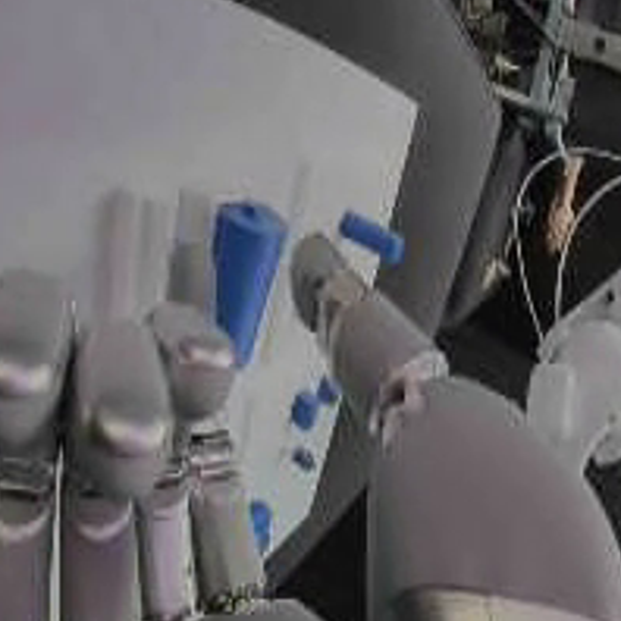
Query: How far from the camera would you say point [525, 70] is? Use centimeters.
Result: 148.9 centimeters.
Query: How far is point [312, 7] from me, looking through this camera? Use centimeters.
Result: 20.1 centimeters.
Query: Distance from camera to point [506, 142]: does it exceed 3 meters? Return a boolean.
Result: False
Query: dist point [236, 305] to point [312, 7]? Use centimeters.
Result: 13.1 centimeters.
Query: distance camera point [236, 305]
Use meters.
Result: 0.182 meters.
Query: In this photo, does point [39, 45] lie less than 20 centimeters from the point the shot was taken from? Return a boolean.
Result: True
